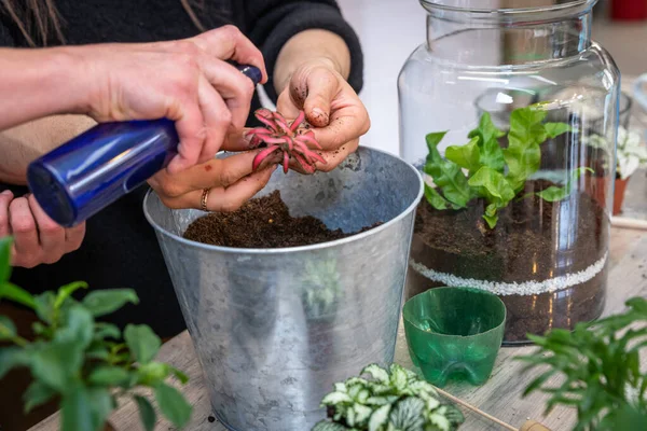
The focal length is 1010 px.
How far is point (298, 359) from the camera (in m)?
0.912
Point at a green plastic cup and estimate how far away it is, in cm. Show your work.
Position in the image: (454, 333)
Opposite edges: (404, 327), (501, 339)
Span in pixels = sqrt((501 - 404)^2 + (339 - 327)^2) = 98 px
Physical span ≈ 9.7 cm
Distance = focal length * physical span / span in pixels = 1010 * 9.7 / 98 = 100.0 cm
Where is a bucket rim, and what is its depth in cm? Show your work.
Position in the image: (296, 248)
Opposite edges: (157, 233), (418, 203)
Span in pixels = sqrt((418 - 157)^2 + (233 - 203)^2) = 263 px
Physical span ≈ 22.2 cm
Distance = focal length * physical span / span in pixels = 1010 * 22.2 / 263 = 85.3 cm
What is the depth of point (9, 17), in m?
1.162
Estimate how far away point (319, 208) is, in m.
1.106
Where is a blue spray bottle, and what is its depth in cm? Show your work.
Position in the image: (105, 165)
Opposite edges: (38, 202), (260, 79)
Span in pixels = sqrt((260 - 38)^2 + (202 - 79)^2) = 254 px
Physical span ≈ 20.0 cm
Distance = focal length * physical span / span in pixels = 1010 * 20.0 / 254 = 79.5 cm
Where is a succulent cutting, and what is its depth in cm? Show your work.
Position in the image: (285, 140)
Opposite edges: (256, 127), (325, 161)
Span in pixels = sqrt((325 - 256)^2 + (161 - 127)^2) = 77 px
Physical span ≈ 7.3 cm
Distance = focal length * physical span / span in pixels = 1010 * 7.3 / 77 = 95.8 cm
